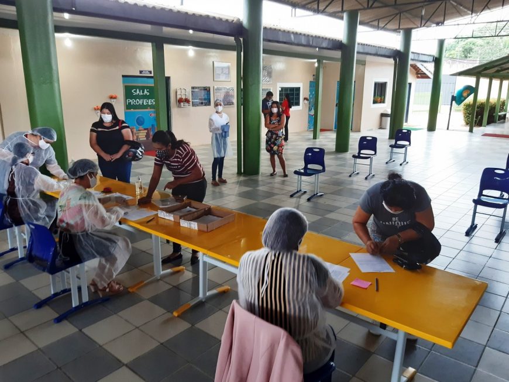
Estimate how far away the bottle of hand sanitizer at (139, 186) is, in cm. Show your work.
Endpoints: (138, 175), (140, 197)
Actual span ≈ 26.1 cm
Apparent span = √((140 - 138)² + (197 - 175)²) = 22 px
Focal length ≈ 400 px
Depth = focal length × actual span / apparent span = 400 × 26.1 / 22 = 474.5 cm
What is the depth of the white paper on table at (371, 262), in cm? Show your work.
Endpoints: (349, 254), (394, 271)
Actual span ≈ 33.7 cm
Apparent span = √((394 - 349)² + (271 - 254)²) = 48 px
Depth = focal length × actual span / apparent span = 400 × 33.7 / 48 = 280.8 cm
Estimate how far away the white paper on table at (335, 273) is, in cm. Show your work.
Endpoints: (324, 263), (349, 270)
Actual span ≈ 17.4 cm
Apparent span = √((349 - 324)² + (270 - 263)²) = 26 px
Depth = focal length × actual span / apparent span = 400 × 17.4 / 26 = 267.7 cm
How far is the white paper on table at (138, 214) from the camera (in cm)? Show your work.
Endpoints: (127, 208), (155, 214)
Actual span ≈ 28.2 cm
Apparent span = √((155 - 127)² + (214 - 208)²) = 29 px
Depth = focal length × actual span / apparent span = 400 × 28.2 / 29 = 389.0 cm
